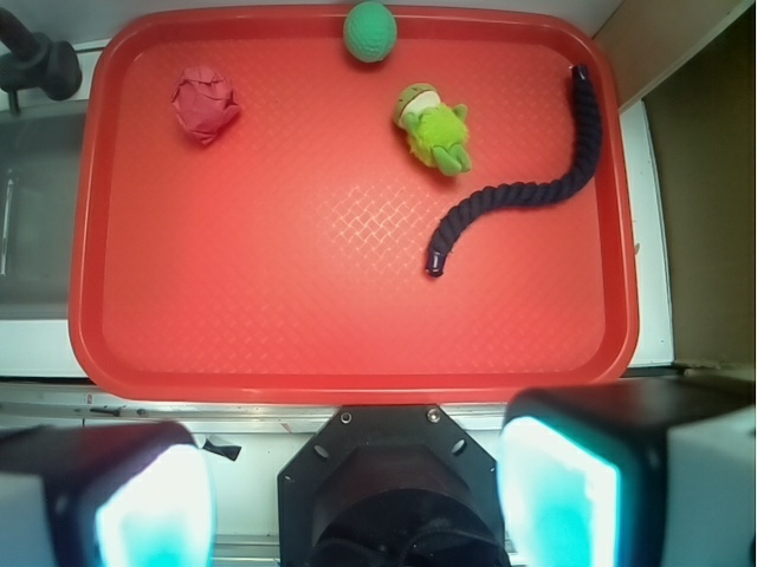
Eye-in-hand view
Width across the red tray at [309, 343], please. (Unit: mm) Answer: 264 mm
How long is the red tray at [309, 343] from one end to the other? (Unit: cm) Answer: 41.8 cm
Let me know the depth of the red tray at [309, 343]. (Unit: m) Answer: 0.291 m
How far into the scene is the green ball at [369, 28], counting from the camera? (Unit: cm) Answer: 28.2 cm
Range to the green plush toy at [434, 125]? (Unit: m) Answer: 0.276 m
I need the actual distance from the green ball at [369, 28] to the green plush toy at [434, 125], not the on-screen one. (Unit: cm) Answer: 9.0 cm
